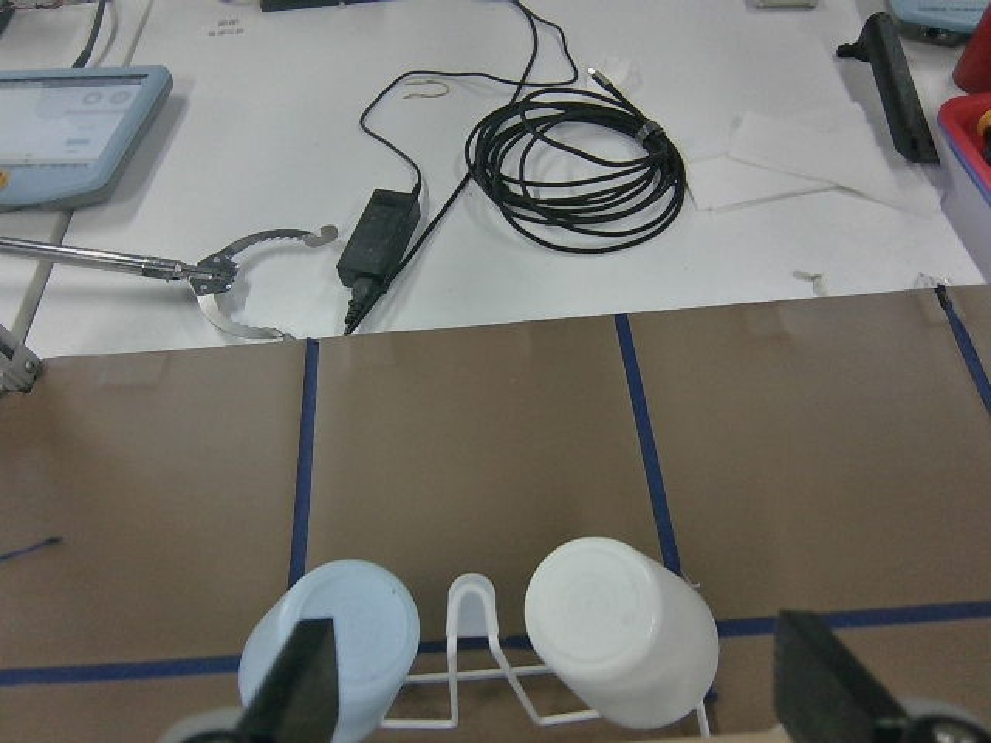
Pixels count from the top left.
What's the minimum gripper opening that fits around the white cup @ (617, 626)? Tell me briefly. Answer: The white cup @ (617, 626): about 6 cm.
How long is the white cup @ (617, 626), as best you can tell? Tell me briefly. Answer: Approximately 9 cm.
